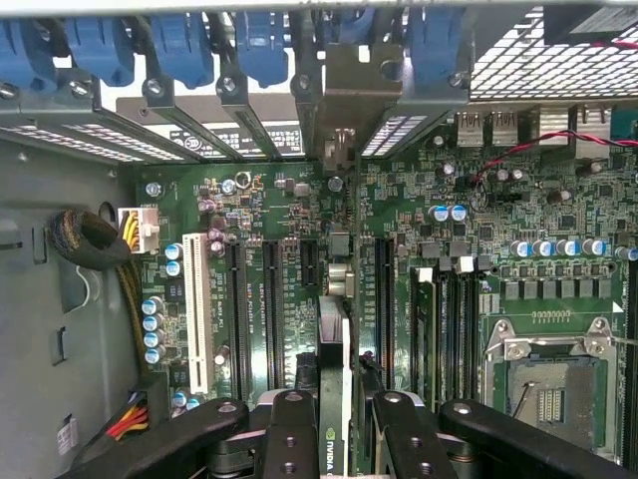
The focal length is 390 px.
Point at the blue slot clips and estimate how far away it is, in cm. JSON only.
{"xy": [183, 44], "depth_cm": 9.1}
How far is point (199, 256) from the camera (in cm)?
20.6
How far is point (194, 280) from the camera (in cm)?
20.9
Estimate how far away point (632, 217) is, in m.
0.22
